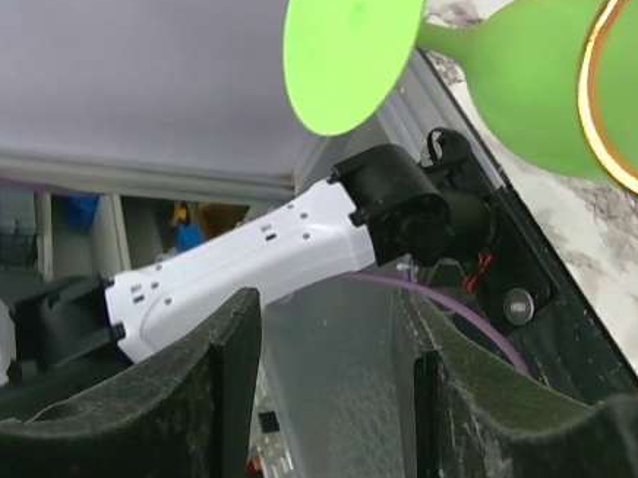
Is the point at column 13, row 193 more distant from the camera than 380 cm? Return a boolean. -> False
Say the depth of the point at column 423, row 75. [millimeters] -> ~599 mm
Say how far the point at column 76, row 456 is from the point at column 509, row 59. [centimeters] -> ~19.6 cm
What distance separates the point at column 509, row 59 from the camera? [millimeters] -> ~202 mm
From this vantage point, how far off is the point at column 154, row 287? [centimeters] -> ~41.3 cm
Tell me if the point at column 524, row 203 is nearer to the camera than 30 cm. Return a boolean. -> False
